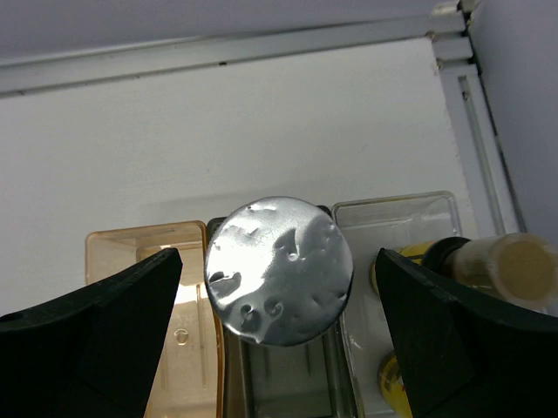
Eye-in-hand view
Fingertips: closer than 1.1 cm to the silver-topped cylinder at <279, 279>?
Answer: No.
